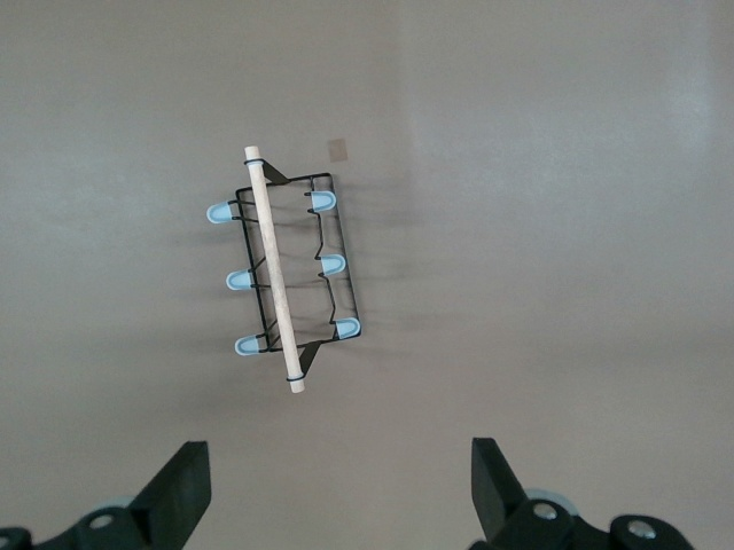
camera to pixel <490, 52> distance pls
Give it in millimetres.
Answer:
589 mm
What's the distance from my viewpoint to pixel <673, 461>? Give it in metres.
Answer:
0.655 m
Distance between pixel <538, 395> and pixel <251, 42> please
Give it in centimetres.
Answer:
63.0 cm
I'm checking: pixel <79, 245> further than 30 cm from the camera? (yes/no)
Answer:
Yes
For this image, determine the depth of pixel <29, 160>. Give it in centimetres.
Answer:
59.8 cm
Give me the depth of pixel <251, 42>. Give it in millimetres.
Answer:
584 mm
